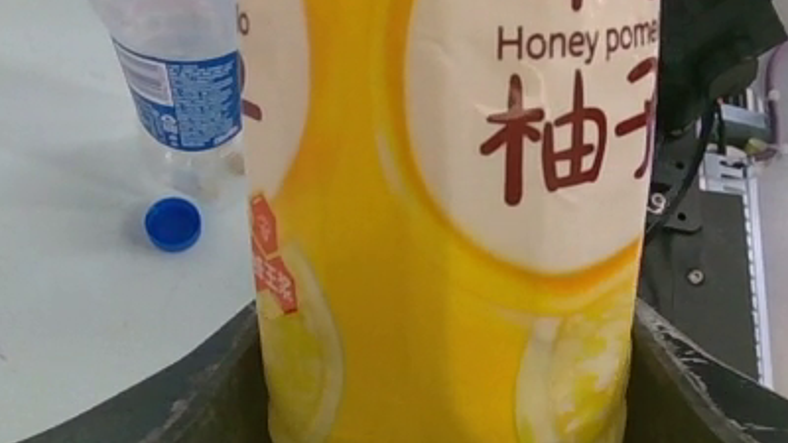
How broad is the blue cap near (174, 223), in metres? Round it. around 0.03 metres
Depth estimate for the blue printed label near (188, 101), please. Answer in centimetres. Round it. around 36 centimetres
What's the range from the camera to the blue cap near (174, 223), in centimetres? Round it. around 44 centimetres
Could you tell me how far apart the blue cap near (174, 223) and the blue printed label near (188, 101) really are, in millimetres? around 105 millimetres
